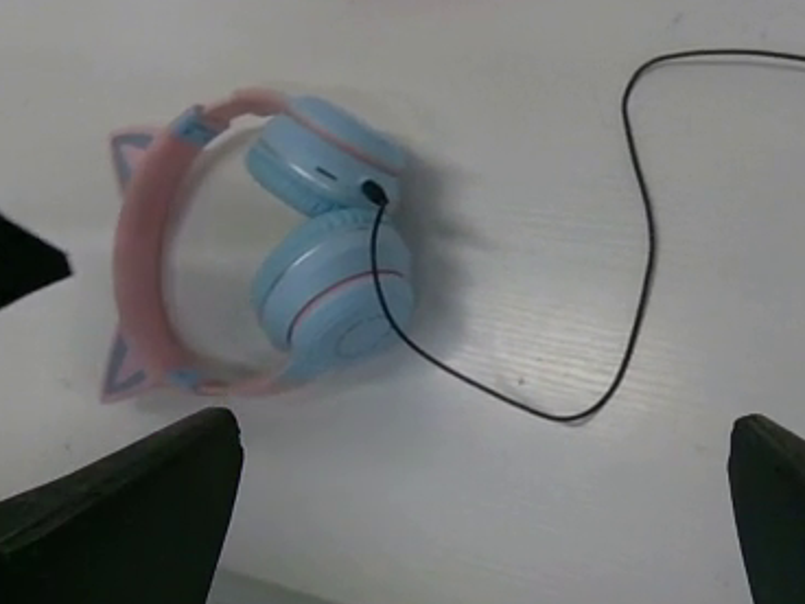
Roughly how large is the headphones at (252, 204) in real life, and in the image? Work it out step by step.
Actual size ≈ 18.2 cm
Endpoints: (247, 90), (261, 394)
Size in the image = √((261 − 247)² + (394 − 90)²) = 304 px
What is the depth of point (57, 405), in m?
0.553
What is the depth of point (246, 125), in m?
0.540
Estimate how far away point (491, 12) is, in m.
0.495
